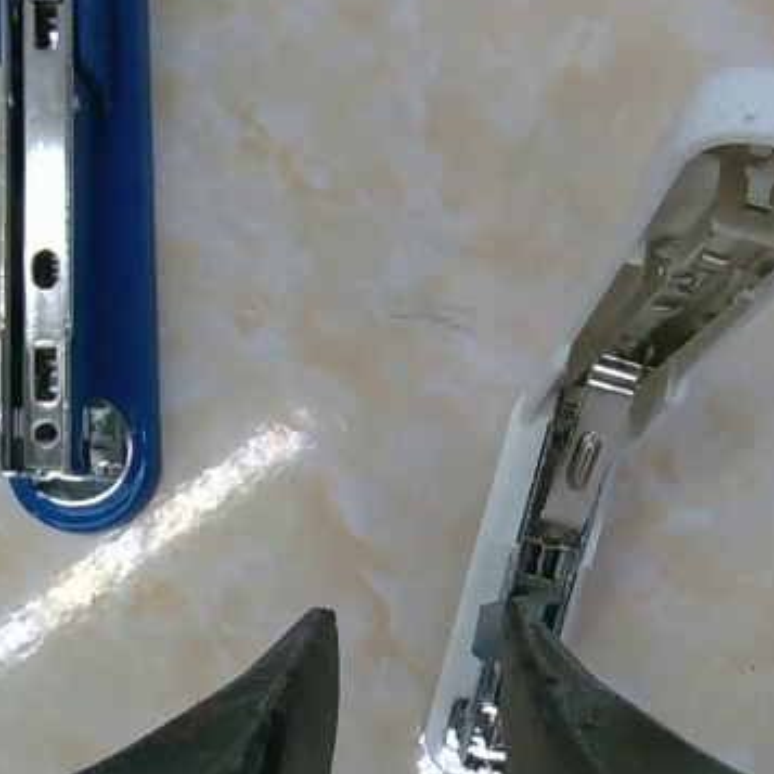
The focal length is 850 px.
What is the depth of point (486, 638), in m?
0.21
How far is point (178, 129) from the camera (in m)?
0.22
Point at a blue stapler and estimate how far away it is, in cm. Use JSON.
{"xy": [79, 289], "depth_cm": 19.3}
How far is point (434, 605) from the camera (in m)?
0.23
